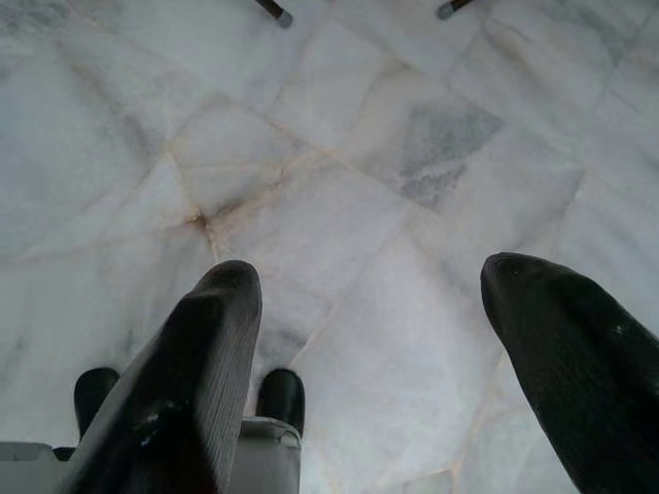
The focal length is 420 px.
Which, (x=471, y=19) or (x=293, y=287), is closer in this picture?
(x=293, y=287)

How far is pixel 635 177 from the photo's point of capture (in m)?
0.844

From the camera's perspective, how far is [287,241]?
2.354 ft

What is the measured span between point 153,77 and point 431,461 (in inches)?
32.40

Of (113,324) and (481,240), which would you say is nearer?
(113,324)

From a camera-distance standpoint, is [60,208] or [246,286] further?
[60,208]

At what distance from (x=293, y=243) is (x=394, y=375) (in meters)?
0.273

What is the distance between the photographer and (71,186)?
71.0cm

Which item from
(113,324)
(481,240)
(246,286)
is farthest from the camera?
(481,240)

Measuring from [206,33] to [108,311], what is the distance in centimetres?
55.9

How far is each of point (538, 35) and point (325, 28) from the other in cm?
46.1

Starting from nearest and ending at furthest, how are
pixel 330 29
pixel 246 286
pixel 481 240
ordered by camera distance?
pixel 246 286 → pixel 481 240 → pixel 330 29

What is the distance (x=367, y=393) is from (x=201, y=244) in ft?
1.196

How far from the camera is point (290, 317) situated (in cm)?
68.7

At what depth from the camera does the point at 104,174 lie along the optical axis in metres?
0.720

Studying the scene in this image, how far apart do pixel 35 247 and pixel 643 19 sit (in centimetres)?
130.3

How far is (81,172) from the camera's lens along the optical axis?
2.354 ft

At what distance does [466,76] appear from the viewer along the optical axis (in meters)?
0.852

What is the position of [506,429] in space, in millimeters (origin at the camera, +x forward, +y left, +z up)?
(671, -286, -300)

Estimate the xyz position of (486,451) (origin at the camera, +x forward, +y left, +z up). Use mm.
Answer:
(661, -251, -329)

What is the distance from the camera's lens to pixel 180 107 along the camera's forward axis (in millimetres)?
768

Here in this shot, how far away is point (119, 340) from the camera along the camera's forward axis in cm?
65.7

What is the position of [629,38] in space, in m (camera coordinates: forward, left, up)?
(0.918, -0.662, 0.449)
